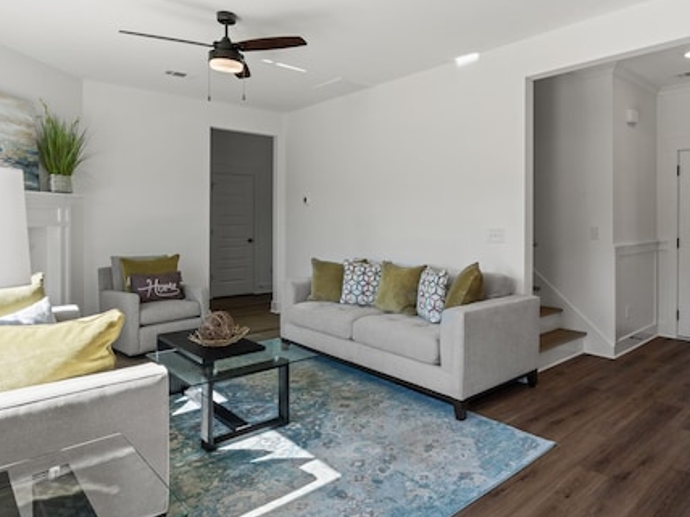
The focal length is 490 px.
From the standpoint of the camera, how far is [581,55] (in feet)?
10.7

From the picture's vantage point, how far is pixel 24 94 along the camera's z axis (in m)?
4.62

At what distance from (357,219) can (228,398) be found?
8.39 ft

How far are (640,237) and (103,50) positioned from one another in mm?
5201

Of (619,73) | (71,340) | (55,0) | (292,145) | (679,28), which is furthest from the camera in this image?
(292,145)

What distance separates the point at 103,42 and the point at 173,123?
1.65 m

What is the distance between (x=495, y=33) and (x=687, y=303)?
342 centimetres

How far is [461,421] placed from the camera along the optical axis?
10.1ft

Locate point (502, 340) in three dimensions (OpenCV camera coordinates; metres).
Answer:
(1.09, 0.56, 3.30)

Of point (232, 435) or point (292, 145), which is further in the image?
point (292, 145)

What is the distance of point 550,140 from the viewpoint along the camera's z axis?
4.74 meters

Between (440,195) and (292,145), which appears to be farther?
(292,145)

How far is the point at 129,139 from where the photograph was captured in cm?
552

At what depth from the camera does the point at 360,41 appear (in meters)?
3.82

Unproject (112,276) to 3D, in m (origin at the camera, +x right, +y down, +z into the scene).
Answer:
(-2.27, 0.16, 5.24)

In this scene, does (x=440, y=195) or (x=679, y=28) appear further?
(x=440, y=195)

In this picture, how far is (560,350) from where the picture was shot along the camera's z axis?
4.17 meters

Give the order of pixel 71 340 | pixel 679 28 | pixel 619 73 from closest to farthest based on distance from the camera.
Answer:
pixel 71 340, pixel 679 28, pixel 619 73

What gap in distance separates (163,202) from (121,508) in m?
4.80

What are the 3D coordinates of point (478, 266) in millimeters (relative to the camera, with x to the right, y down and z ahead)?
(1039, 60, 3724)

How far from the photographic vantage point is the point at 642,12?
2.89 meters

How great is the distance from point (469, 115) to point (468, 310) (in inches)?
75.4

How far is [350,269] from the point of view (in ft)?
14.9
